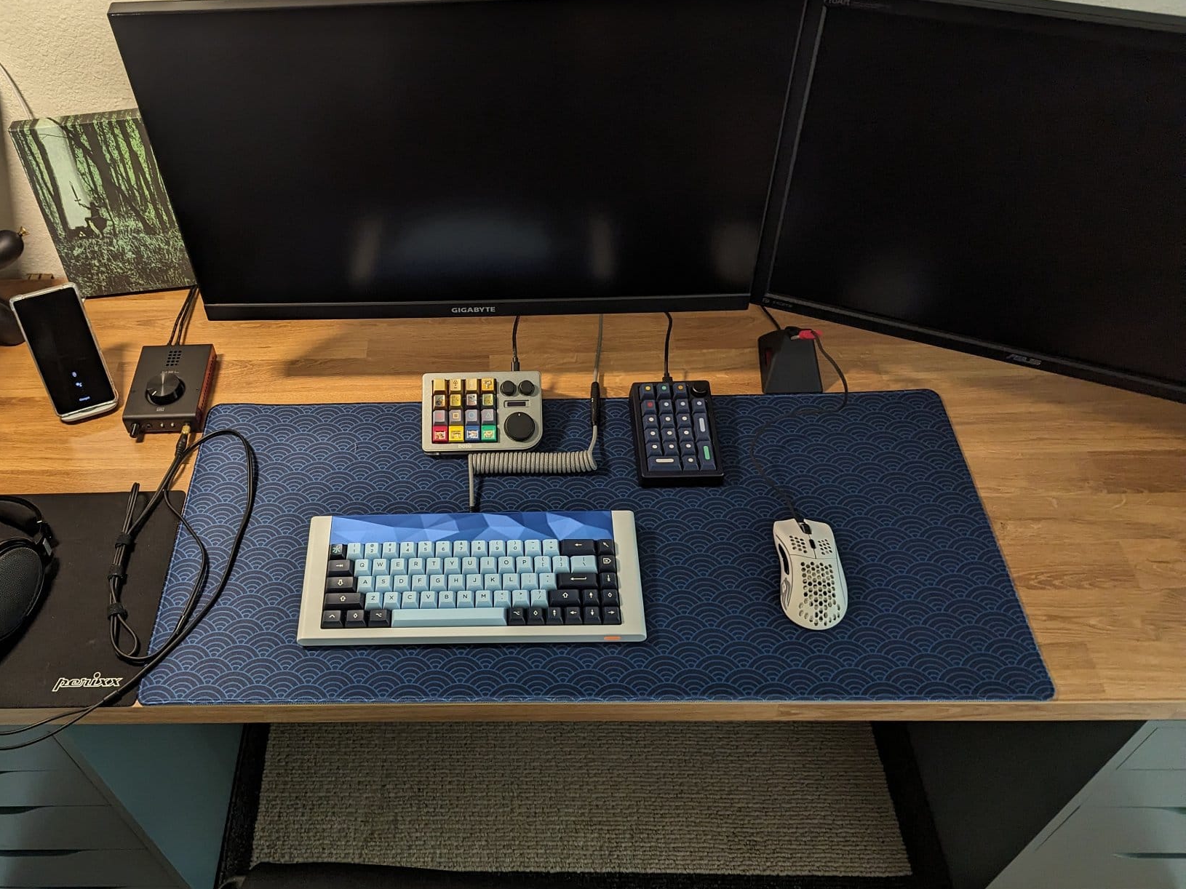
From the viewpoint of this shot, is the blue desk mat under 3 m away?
Yes
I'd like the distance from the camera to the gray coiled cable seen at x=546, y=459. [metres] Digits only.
1.43
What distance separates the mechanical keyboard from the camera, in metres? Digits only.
1.32
